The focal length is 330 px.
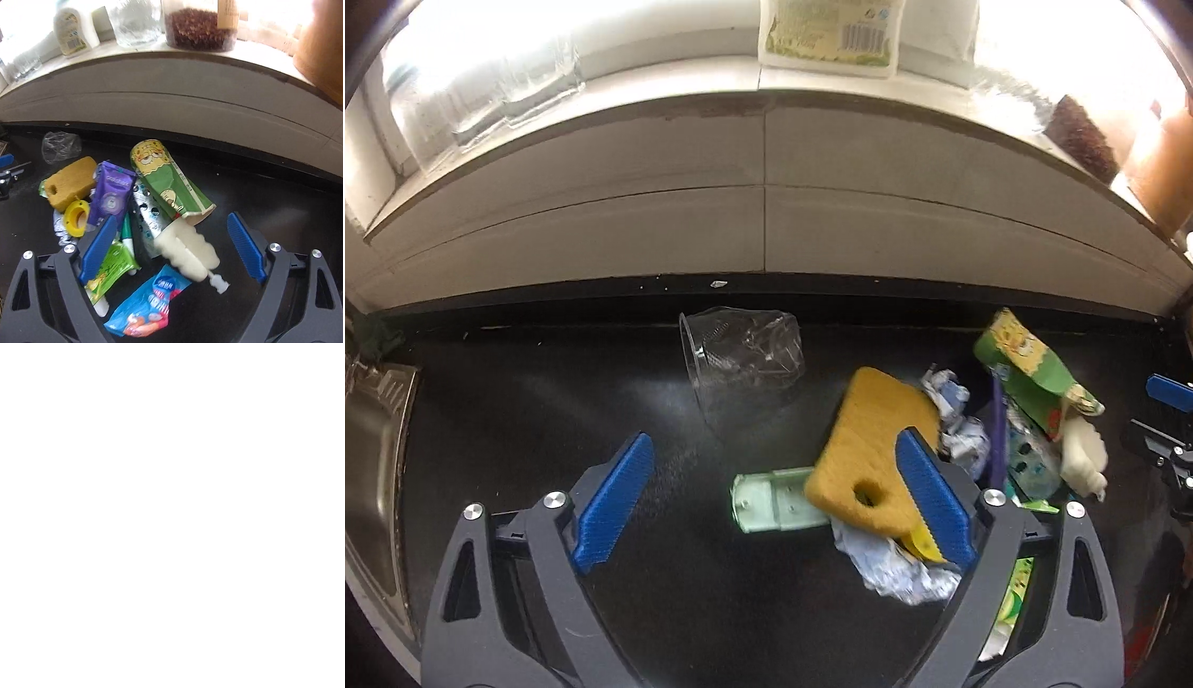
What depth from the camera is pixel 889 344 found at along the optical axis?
0.803ft

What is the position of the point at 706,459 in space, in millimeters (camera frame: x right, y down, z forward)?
(-42, 75, 202)

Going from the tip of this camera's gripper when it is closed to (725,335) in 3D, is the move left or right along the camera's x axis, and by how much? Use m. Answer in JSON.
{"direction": "left", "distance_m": 0.025}

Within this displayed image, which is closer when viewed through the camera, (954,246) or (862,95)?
(862,95)

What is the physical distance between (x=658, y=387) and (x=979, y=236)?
0.824 feet

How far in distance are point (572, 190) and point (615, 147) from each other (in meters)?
0.043

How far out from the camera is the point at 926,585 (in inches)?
5.31

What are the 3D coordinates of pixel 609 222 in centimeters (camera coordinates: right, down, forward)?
(-10.0, -7.7, 17.6)

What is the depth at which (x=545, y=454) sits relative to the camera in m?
0.196

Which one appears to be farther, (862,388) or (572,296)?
(572,296)

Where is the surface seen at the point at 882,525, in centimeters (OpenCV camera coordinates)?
(5.5, 8.9, 13.7)

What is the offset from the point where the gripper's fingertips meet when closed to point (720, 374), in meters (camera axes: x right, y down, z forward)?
(-0.028, -0.018, 0.050)

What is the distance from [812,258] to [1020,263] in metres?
0.172

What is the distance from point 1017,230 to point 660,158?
23.4cm

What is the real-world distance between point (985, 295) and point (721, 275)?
0.212 metres

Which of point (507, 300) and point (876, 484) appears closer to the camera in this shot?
point (876, 484)

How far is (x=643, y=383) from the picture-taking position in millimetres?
227

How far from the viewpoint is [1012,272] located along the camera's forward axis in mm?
207

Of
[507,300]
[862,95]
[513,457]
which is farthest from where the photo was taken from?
[507,300]

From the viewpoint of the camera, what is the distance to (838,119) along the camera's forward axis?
12.4 cm

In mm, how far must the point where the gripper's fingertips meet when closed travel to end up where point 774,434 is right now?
84

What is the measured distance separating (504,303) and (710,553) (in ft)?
0.870

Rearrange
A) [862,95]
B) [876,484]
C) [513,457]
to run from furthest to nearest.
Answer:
[513,457] > [876,484] > [862,95]

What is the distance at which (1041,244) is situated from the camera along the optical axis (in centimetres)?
17.6

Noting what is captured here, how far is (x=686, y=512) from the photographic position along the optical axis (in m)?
0.184

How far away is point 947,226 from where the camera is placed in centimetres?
17.8

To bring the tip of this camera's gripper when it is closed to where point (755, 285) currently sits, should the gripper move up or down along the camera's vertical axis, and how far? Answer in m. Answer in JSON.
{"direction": "up", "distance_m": 0.076}
